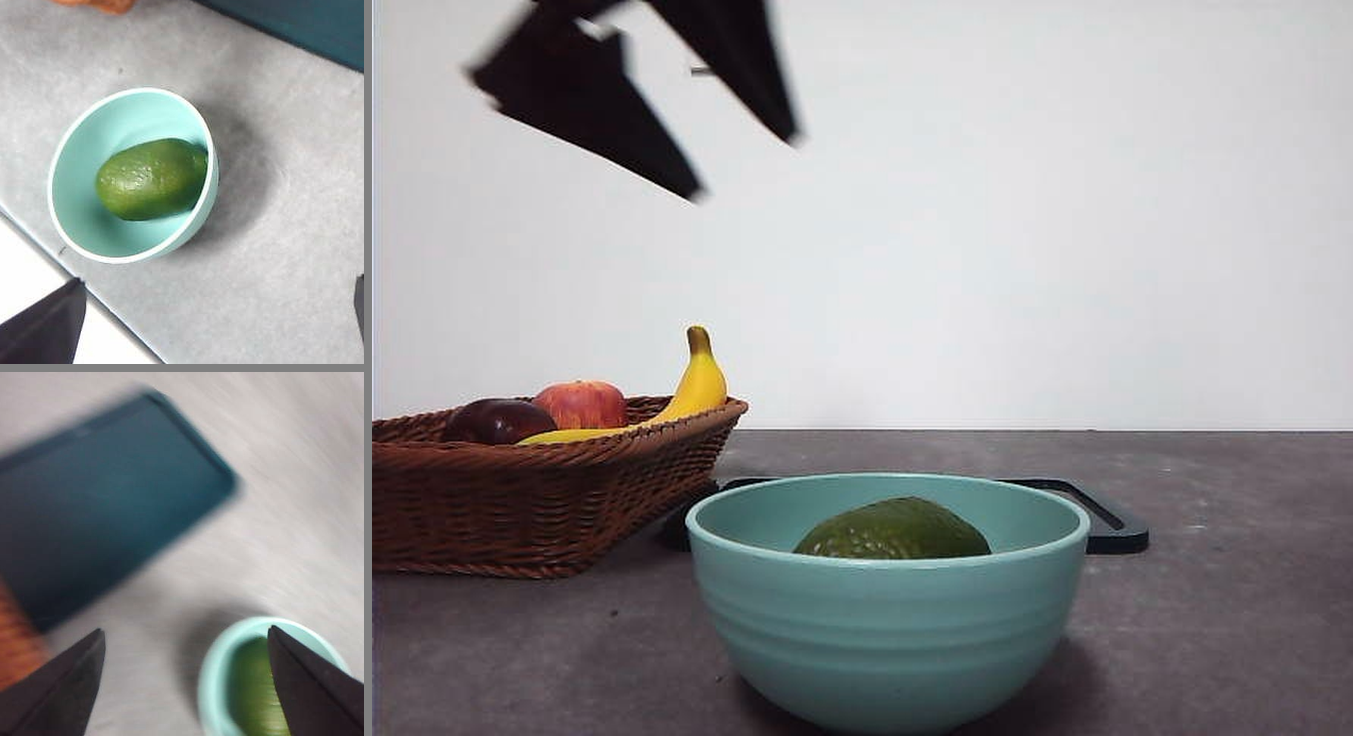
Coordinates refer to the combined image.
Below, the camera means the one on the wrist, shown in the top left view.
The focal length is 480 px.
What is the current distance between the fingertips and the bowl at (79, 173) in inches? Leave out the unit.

9.6

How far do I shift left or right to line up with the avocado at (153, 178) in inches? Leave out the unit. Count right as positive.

-1.7

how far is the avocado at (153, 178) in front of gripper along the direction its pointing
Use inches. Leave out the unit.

7.2

